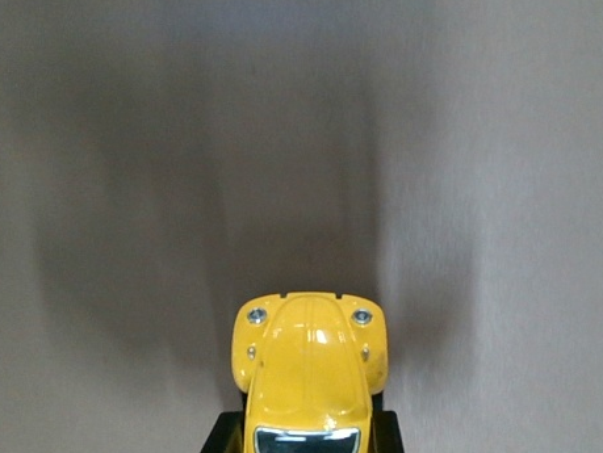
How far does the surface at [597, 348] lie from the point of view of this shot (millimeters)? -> 160 millimeters
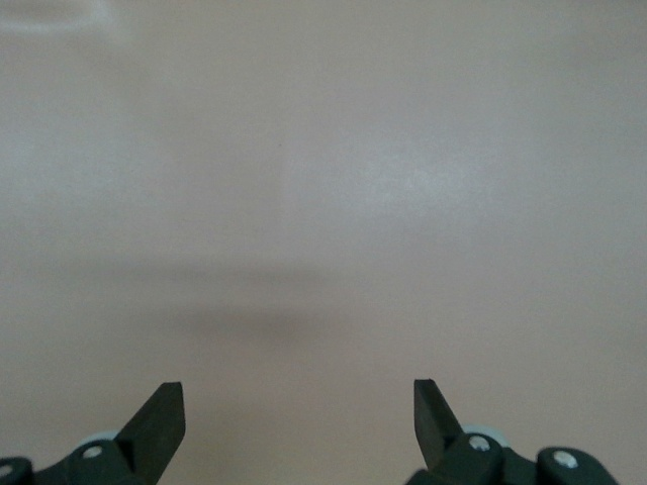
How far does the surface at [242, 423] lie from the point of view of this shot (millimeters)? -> 629 millimeters
